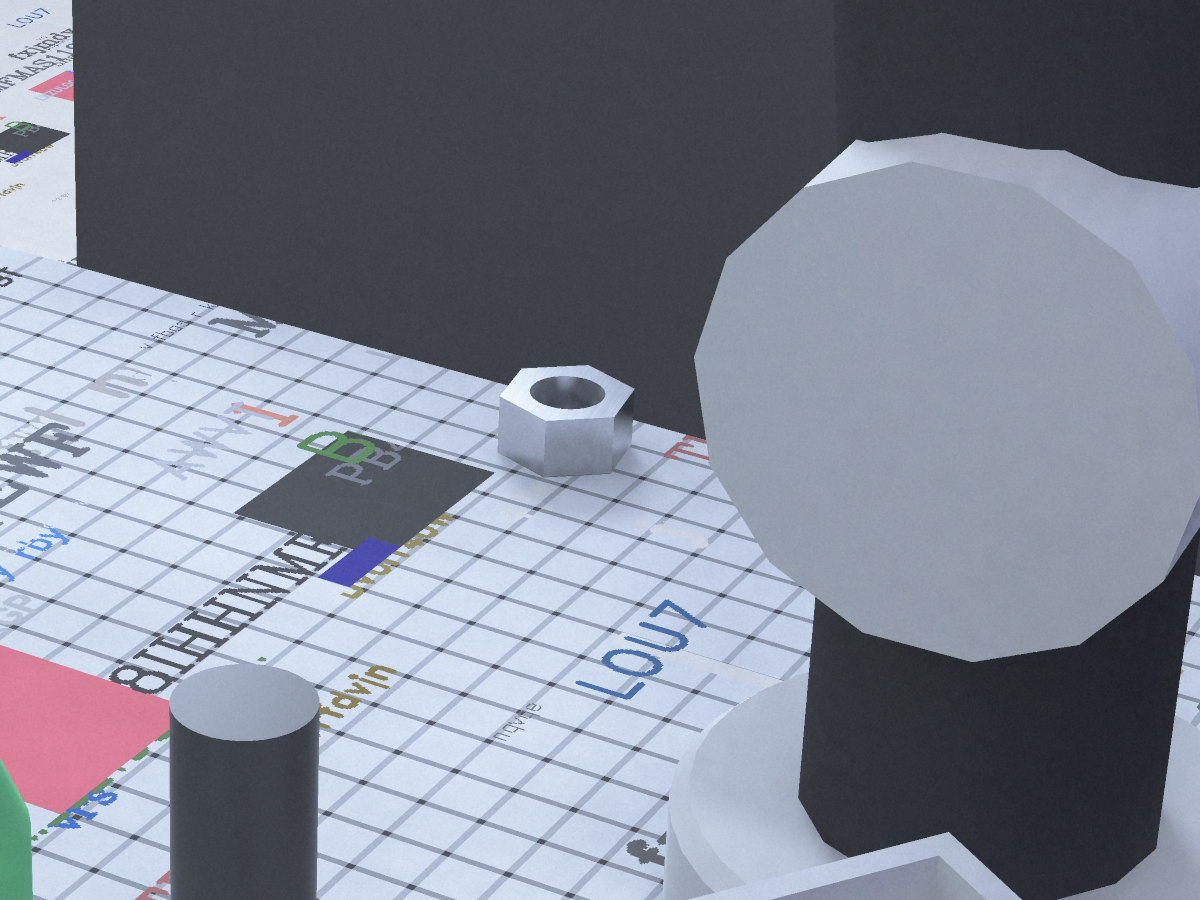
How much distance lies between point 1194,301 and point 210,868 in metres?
0.221

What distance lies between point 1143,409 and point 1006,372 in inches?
1.02

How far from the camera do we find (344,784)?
0.823 metres

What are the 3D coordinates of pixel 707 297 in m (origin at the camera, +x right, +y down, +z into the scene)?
(0.035, -0.049, 1.171)

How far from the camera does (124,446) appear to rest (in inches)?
38.09

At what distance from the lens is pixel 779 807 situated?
2.484ft

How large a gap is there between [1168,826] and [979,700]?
7.3 centimetres

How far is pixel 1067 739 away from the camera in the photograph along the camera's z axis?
71.3cm

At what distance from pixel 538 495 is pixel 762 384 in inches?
10.94

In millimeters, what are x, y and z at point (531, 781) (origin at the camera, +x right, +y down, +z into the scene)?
(-16, 76, 828)

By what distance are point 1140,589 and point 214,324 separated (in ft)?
1.421

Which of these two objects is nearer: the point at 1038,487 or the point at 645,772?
the point at 1038,487

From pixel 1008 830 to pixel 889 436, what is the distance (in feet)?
0.314

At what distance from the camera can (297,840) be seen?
0.714 meters

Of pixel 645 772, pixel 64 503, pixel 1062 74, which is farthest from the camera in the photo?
pixel 64 503

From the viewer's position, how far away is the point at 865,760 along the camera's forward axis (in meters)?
0.729

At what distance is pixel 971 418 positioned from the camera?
66.5cm

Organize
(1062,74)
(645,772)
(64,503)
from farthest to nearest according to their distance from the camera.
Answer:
(64,503) > (645,772) > (1062,74)

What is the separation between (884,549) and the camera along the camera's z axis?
684mm

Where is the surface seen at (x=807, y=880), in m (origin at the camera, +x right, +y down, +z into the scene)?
(0.038, 0.079, 0.661)

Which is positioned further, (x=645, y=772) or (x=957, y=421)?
(x=645, y=772)

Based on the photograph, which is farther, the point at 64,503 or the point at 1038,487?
the point at 64,503

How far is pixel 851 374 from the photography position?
67.2cm
